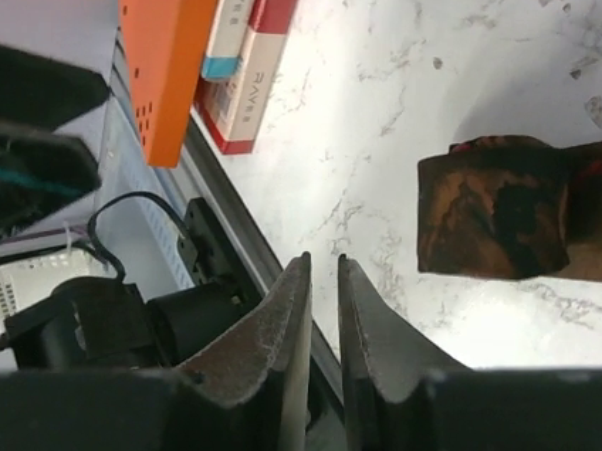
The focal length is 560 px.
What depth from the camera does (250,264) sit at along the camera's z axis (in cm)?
41.0

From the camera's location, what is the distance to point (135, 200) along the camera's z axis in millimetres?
590

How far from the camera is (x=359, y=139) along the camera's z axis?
29.0 centimetres

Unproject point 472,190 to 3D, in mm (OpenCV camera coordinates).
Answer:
(55, -11, 175)

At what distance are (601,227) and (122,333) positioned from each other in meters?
0.277

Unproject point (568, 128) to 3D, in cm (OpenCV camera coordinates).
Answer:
(9.8, -3.5, 19.5)

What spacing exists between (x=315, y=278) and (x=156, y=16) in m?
0.194

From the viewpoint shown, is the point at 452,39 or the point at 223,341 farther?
the point at 452,39

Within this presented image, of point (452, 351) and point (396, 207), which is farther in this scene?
point (396, 207)

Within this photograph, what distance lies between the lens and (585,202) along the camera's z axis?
7.16 inches

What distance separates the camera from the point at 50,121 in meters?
0.209

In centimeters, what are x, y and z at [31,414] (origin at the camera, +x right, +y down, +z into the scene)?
(-1.6, 1.1, 3.4)

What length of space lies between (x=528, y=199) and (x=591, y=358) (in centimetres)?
8.5

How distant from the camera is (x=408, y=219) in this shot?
27.3cm

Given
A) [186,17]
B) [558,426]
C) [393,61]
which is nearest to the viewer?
[558,426]

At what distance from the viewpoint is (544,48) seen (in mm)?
196

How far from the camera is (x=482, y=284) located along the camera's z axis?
0.243 metres

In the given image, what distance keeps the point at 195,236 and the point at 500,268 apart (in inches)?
12.80

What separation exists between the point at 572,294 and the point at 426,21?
130 mm

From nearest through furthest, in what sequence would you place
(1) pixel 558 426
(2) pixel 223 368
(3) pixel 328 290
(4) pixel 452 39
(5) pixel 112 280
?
(1) pixel 558 426, (2) pixel 223 368, (4) pixel 452 39, (3) pixel 328 290, (5) pixel 112 280

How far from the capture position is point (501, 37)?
20.9cm

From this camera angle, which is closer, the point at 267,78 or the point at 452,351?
the point at 452,351
